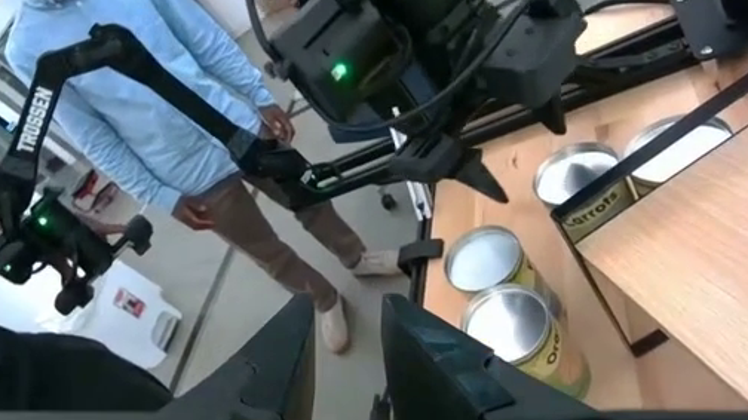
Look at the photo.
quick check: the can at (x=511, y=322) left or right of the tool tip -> right
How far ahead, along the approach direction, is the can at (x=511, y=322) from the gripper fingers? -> 21.3 cm
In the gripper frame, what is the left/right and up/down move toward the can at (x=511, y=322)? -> 14.1 cm right, then 13.4 cm down
